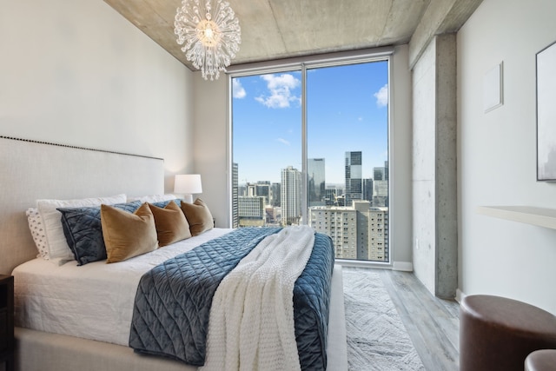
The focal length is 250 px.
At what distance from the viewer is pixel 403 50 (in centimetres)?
346

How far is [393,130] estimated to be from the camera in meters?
3.52

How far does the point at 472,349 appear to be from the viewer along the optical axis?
129cm

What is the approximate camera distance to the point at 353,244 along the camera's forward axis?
368 centimetres

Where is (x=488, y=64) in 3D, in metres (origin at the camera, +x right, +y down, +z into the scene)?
(1.71, -0.98, 2.00)

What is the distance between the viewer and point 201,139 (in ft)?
13.8

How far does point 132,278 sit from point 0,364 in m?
0.94

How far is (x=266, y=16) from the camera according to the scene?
2875 millimetres

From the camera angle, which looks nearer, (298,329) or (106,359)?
(298,329)

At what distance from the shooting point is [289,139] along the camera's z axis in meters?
3.96

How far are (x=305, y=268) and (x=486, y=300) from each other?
1.02 m

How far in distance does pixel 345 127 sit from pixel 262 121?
1.34 metres

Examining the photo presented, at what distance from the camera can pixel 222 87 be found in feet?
13.5

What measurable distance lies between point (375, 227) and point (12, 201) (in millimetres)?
3850

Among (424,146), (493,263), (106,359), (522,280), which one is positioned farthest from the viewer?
(424,146)

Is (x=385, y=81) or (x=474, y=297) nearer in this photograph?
(x=474, y=297)

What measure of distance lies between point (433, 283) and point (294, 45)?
11.3 feet

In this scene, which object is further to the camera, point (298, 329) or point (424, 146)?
point (424, 146)

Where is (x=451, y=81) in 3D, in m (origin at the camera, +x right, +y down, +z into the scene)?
(1.79, -1.08, 2.55)

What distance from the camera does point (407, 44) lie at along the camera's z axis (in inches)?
135

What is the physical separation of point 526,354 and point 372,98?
3.30 metres

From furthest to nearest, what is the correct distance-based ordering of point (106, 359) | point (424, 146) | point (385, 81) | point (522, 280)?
point (385, 81)
point (424, 146)
point (522, 280)
point (106, 359)

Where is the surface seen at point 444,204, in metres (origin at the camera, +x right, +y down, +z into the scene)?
(1.72, 0.20, 2.55)
